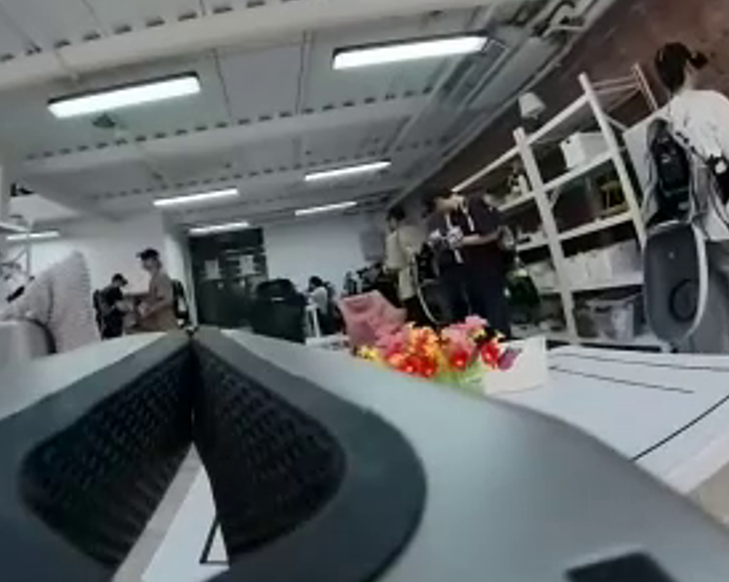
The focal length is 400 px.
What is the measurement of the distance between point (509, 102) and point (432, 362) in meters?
4.93

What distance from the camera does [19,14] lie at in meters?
1.42

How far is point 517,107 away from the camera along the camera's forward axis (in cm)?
458.8

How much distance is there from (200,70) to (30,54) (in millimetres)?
1455

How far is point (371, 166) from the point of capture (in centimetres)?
555.0

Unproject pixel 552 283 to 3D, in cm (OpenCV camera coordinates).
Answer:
(171.8, 0.2, 397.9)

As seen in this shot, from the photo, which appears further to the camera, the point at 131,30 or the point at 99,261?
the point at 99,261

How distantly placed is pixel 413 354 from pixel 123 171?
5.04 meters

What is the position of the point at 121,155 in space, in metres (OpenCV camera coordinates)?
(-2.767, -1.453, 3.887)

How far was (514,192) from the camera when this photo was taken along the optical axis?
14.179 feet

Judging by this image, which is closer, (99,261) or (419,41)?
(419,41)

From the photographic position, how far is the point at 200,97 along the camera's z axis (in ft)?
10.74

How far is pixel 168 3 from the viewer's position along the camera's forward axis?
188.5 cm

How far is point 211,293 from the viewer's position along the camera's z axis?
240.79 inches

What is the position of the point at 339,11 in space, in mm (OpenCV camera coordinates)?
(-39, -1820, 2315)

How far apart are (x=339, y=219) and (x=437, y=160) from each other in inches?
70.38

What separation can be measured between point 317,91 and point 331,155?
1757 mm

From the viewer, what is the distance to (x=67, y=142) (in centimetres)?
340.1

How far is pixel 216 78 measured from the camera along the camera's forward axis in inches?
118.92

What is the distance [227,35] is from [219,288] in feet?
14.86

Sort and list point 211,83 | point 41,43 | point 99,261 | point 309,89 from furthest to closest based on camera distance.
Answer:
point 99,261 > point 309,89 > point 211,83 > point 41,43

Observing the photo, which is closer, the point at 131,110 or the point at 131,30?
the point at 131,30

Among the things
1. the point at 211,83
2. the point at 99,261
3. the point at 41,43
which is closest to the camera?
the point at 41,43
